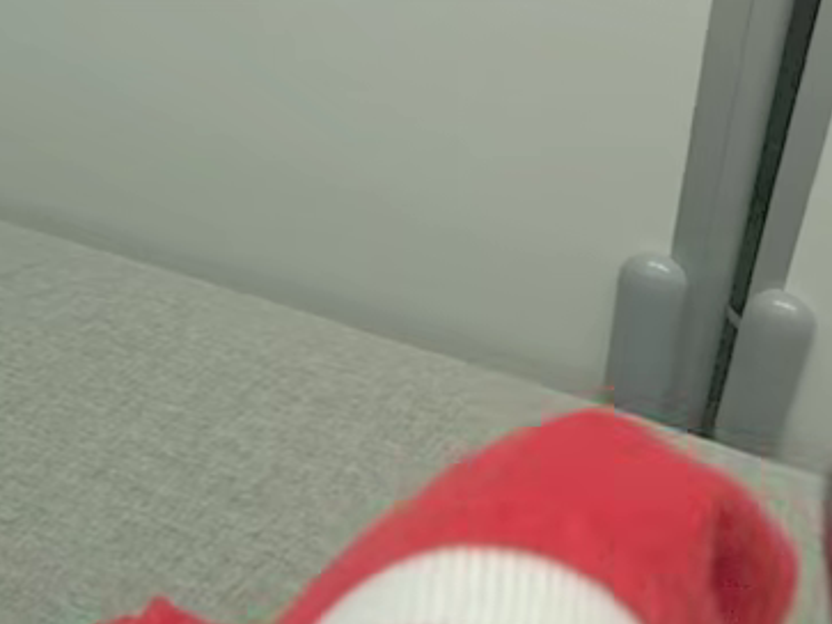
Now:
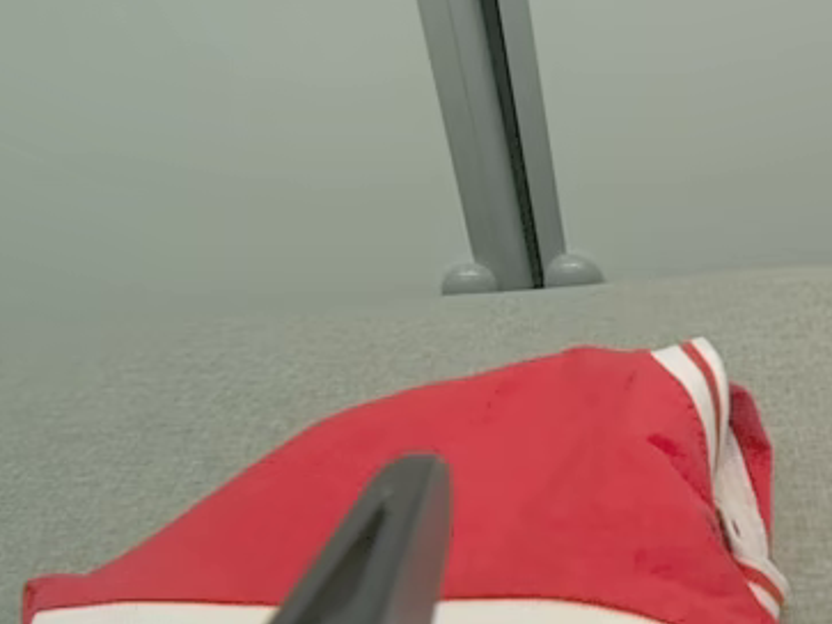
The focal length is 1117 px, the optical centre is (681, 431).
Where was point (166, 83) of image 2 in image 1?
out of view
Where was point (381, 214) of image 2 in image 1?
[583, 159]
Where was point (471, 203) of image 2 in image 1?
[694, 184]
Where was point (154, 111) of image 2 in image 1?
out of view
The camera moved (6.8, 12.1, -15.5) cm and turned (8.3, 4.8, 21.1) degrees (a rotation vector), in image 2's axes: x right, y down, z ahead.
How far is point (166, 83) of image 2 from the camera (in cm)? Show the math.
Match in image 1: out of view, so can't triangulate
Estimated depth ≈ 68.4 cm
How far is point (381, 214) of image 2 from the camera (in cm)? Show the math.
Match in image 1: (583, 159)
Lens distortion: small
Without the rotation = (583, 159) rotated by (-8.3, -4.8, -21.1) degrees = (431, 389)
Disparity in y = 389 − 214 = 175 px
Pixels from centre = 389 − 431 = -42 px
Depth = (focal length × move down − pixels from centre × move ahead) ÷ disparity = (1117 × 12.1 − (-42) × (-15.5)) ÷ 175 = (13515.7 − 651) ÷ 175 = 12864.7 ÷ 175 = 73.5 cm
